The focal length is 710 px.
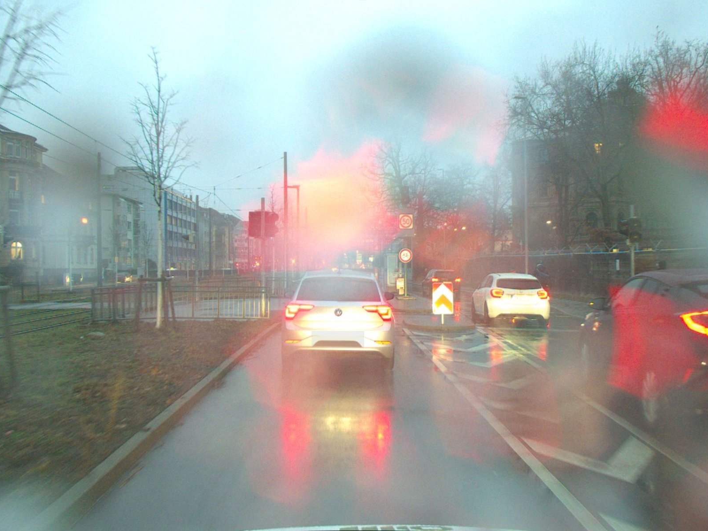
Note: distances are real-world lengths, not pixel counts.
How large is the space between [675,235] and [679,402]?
140 centimetres

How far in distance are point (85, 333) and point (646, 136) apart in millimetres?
37084

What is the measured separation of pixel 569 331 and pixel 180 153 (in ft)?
34.1

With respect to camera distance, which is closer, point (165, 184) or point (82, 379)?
point (82, 379)

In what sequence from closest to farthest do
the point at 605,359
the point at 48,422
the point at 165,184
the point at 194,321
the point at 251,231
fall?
the point at 48,422
the point at 605,359
the point at 165,184
the point at 194,321
the point at 251,231

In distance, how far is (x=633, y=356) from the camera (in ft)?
24.6

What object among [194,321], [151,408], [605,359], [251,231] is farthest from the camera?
[251,231]

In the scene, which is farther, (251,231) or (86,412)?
(251,231)

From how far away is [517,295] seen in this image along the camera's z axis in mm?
19376

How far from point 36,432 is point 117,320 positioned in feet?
45.7

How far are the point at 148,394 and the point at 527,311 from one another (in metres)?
13.4

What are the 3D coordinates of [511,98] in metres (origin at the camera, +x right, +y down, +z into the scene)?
(3.91, -3.94, 17.66)

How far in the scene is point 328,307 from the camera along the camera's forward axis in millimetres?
9873

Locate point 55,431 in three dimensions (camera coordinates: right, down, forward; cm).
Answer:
(-261, 138, 626)

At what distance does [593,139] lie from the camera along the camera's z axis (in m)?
52.3

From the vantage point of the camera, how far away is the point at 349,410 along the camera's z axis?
9.75 metres

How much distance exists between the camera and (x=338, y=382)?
9823 millimetres

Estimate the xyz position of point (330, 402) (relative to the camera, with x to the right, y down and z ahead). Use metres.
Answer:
(-0.32, 1.77, 9.76)

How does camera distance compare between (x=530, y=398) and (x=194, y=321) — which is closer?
(x=530, y=398)

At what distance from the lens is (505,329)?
18.1 m

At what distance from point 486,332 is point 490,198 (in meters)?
3.25

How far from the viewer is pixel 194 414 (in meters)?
7.35

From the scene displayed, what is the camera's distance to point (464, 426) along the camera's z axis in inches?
706
